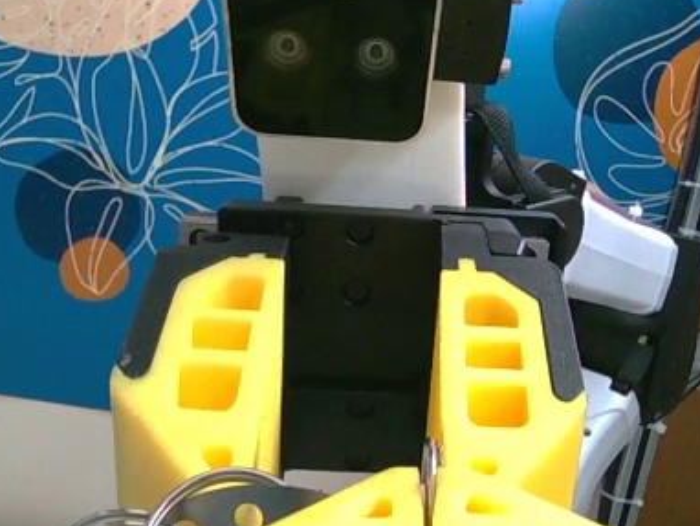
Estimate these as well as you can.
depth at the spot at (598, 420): 18 in
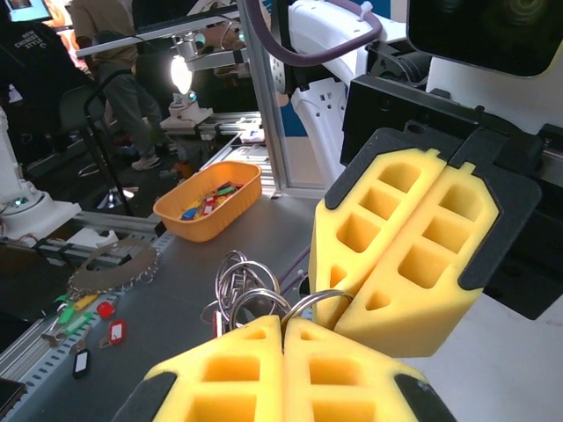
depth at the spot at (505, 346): 17 in
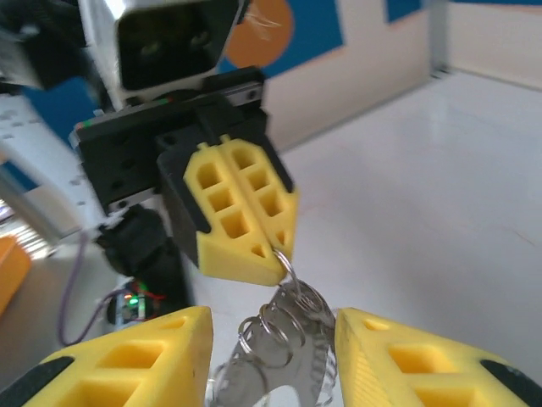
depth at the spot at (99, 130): 5 in
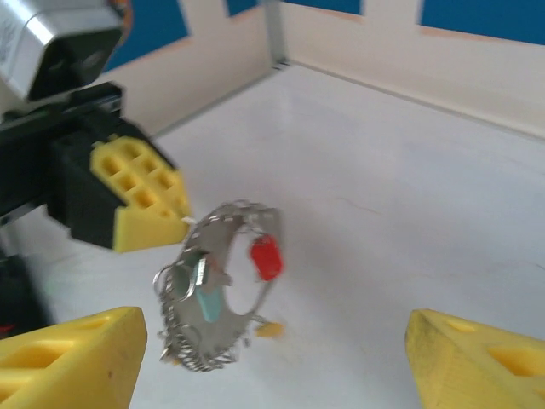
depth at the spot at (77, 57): 6 in
